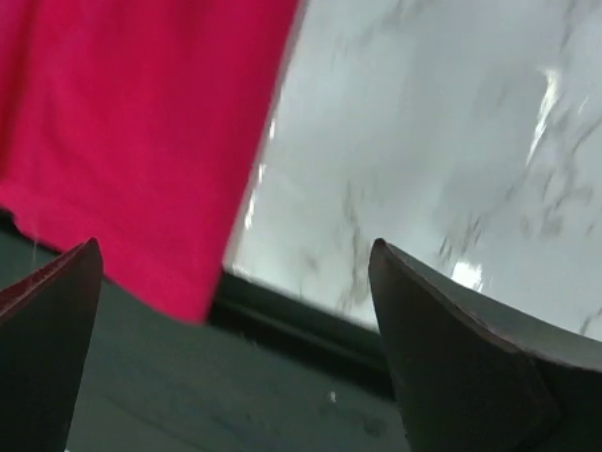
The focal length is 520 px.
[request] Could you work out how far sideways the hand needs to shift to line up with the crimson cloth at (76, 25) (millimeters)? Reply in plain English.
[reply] To line the gripper up with the crimson cloth, it needs to move 65 mm left.
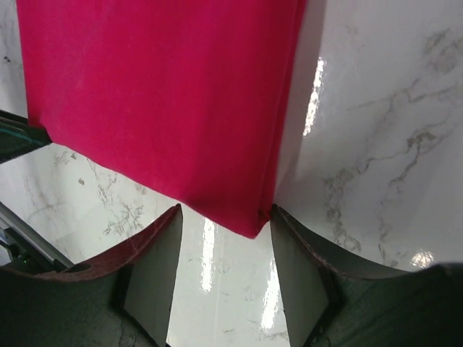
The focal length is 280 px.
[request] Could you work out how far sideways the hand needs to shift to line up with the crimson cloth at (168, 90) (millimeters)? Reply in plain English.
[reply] To line the gripper up with the crimson cloth, it needs to move 31 mm left.
